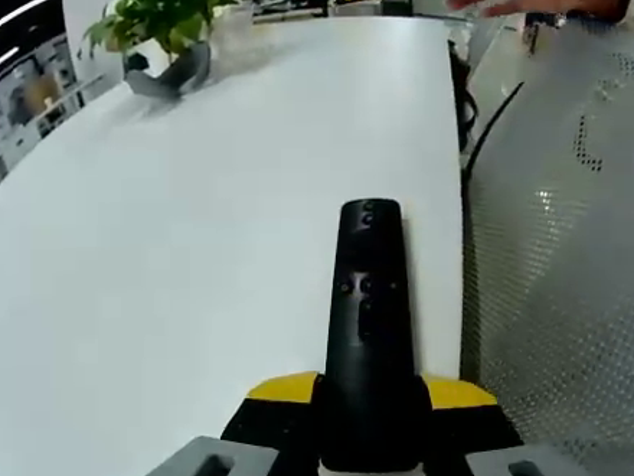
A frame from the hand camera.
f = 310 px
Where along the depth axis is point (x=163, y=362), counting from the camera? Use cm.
14.5 cm
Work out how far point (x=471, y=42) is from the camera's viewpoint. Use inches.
31.2 in
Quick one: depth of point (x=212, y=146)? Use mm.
305 mm
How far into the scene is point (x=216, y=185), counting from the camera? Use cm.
25.1 cm
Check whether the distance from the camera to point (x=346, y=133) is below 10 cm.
No
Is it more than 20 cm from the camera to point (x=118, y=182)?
Yes
